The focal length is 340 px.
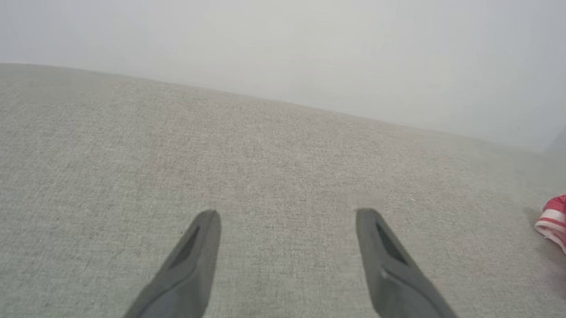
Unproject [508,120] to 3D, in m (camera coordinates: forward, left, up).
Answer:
(0.657, -0.450, 0.078)

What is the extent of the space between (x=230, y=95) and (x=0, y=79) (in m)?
0.210

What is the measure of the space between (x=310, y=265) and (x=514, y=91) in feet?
2.041

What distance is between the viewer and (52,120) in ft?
0.878

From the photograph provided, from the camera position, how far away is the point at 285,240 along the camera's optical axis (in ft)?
0.681

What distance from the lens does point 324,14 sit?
1.673 ft

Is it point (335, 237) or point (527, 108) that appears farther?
point (527, 108)

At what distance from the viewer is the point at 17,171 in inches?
8.57

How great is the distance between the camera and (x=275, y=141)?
293mm

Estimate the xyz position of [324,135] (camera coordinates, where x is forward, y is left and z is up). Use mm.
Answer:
(315, -39, 22)

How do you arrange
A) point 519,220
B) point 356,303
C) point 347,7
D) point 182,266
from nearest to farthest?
1. point 182,266
2. point 356,303
3. point 519,220
4. point 347,7

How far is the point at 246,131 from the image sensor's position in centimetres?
29.9

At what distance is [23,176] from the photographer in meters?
0.215

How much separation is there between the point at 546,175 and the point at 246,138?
1.010 ft

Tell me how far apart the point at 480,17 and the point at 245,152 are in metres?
0.486

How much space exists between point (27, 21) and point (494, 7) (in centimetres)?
70.6

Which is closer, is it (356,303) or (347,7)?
(356,303)

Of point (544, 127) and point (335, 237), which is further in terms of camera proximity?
point (544, 127)

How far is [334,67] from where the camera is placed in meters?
0.561

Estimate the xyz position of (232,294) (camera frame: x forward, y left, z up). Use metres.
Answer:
(0.176, 0.027, -0.071)

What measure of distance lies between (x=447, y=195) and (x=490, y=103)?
1.524 ft

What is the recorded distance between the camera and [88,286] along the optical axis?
0.549 feet

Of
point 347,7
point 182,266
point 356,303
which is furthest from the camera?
point 347,7
